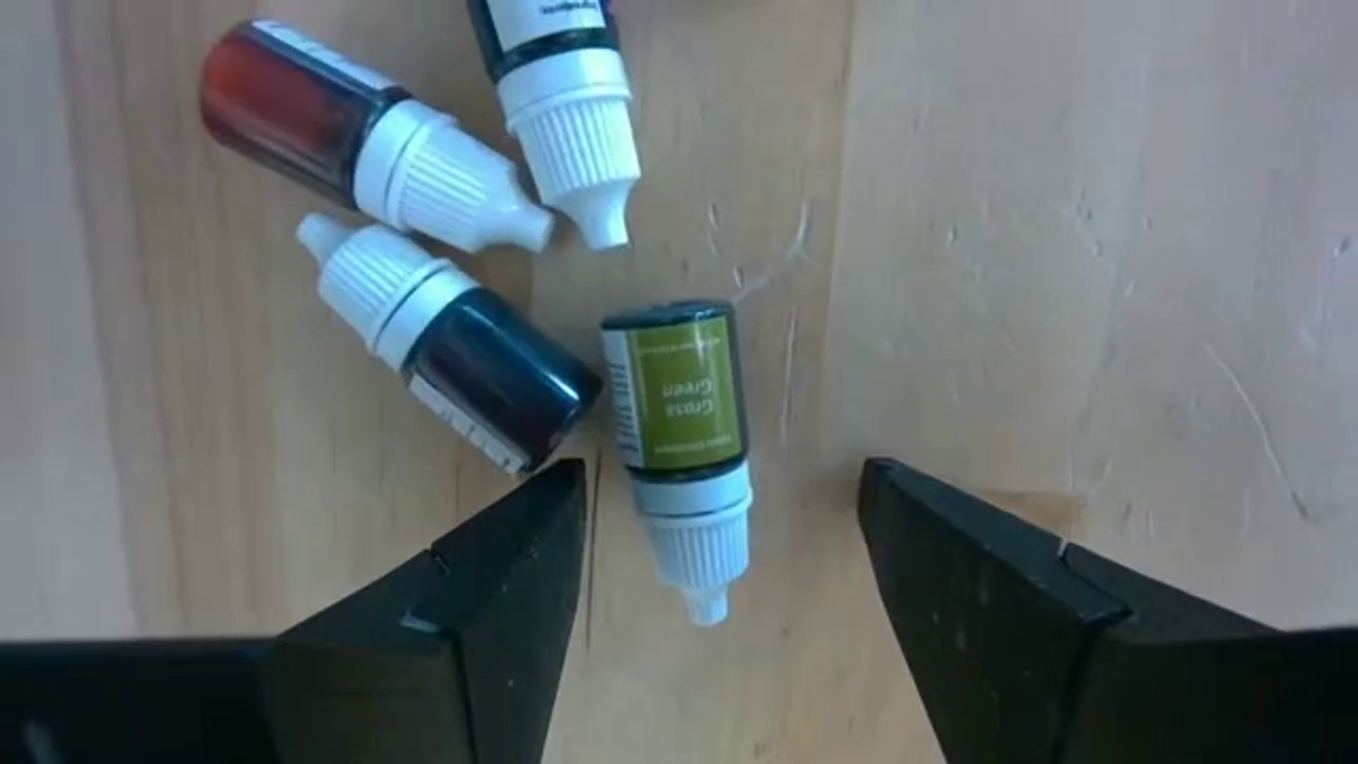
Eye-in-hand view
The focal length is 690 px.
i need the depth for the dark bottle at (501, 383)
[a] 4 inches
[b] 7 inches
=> a
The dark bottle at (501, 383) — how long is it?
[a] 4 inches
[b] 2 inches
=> b
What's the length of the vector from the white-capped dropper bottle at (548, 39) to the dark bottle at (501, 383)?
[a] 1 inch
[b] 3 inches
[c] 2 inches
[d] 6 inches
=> c
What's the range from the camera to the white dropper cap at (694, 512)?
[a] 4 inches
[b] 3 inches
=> a
